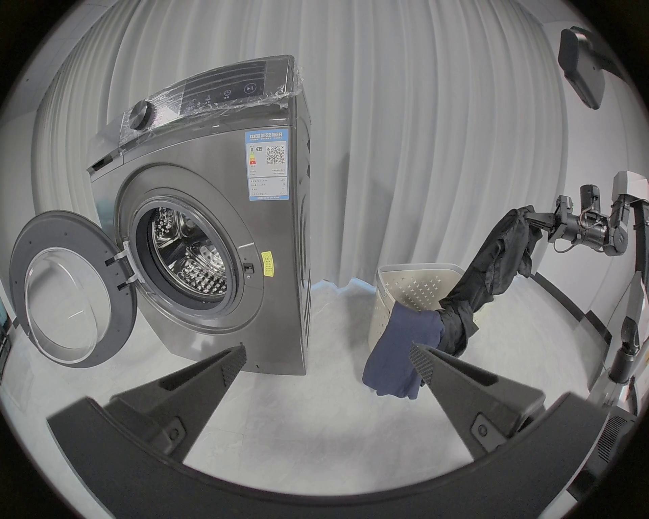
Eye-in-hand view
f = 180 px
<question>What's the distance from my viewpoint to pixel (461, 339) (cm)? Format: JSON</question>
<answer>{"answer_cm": 37}</answer>
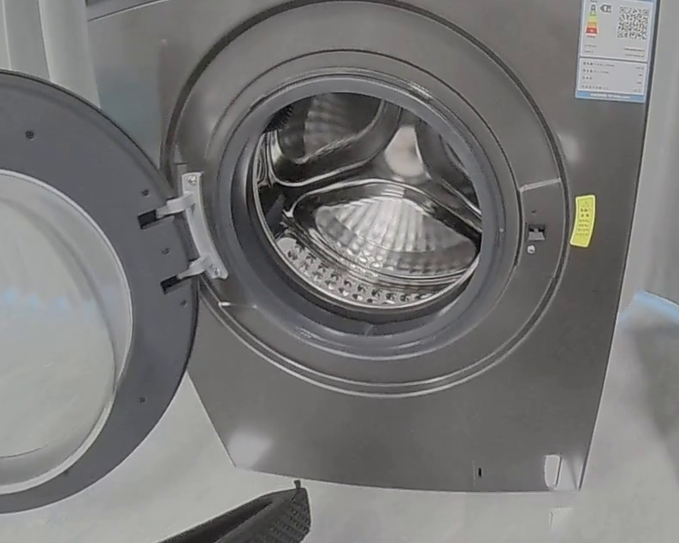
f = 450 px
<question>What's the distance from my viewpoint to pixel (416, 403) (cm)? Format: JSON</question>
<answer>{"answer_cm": 58}</answer>
